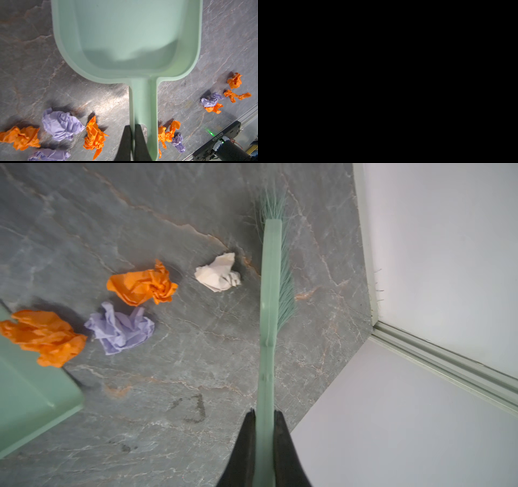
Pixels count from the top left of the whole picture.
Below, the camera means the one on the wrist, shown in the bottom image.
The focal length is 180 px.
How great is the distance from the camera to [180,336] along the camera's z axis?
0.530 ft

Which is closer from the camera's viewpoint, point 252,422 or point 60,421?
point 252,422

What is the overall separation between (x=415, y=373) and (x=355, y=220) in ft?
1.046

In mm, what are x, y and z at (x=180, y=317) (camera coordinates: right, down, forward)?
(-69, -1, 156)

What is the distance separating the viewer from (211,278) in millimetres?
140

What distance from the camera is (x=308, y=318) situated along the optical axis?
0.250 meters

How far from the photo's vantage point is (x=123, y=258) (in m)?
0.120

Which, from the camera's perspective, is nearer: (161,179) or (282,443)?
(282,443)

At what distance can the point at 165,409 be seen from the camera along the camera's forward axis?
0.181 m

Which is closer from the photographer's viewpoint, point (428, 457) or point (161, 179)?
point (161, 179)

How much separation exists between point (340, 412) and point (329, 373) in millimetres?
106

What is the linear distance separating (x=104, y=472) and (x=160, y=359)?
117 mm

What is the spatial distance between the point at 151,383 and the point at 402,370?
447 mm

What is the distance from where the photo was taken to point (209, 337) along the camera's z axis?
178 millimetres

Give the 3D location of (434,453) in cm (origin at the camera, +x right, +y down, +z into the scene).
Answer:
(28.1, 20.6, 29.6)

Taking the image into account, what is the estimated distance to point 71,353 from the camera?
0.377ft

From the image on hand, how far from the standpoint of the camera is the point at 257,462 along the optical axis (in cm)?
7.0
